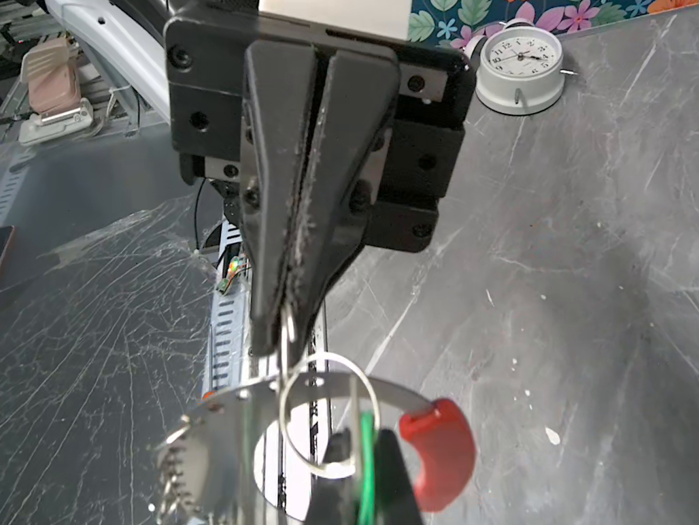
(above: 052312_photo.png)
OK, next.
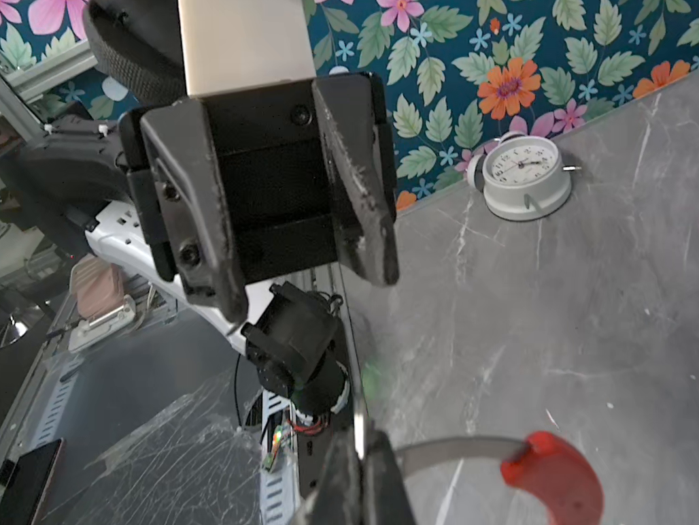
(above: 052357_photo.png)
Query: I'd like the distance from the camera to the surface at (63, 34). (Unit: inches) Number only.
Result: 22.3
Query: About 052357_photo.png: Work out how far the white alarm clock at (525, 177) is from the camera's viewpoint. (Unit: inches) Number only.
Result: 23.3
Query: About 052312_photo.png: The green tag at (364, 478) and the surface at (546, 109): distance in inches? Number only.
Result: 23.5
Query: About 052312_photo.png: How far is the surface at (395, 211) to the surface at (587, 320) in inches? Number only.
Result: 13.8
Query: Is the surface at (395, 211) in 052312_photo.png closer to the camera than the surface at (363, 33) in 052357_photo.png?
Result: yep
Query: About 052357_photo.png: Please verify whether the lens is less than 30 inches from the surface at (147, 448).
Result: yep
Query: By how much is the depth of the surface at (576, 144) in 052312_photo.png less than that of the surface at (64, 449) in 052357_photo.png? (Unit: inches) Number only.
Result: 5.4
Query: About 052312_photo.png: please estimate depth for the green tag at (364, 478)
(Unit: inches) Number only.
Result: 3.3
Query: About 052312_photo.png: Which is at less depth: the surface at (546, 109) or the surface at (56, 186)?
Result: surface at (546, 109)
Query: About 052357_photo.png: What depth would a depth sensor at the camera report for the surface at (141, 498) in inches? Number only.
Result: 22.5
